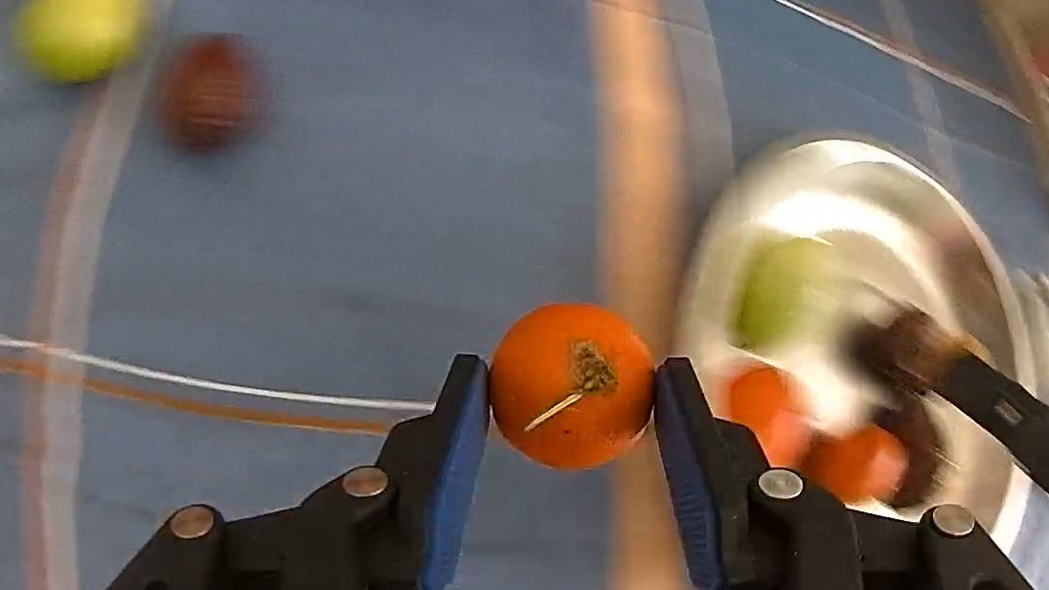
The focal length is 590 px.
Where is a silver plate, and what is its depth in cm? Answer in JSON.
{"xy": [953, 214], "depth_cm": 25.7}
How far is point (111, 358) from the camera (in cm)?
13.8
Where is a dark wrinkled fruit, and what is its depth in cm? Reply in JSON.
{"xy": [208, 94], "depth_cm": 15.4}
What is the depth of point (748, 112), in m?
0.25
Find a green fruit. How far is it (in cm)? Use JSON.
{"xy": [77, 27], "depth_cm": 13.9}
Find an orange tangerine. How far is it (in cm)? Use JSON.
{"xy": [572, 386], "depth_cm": 10.5}
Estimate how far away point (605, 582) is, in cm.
16.8
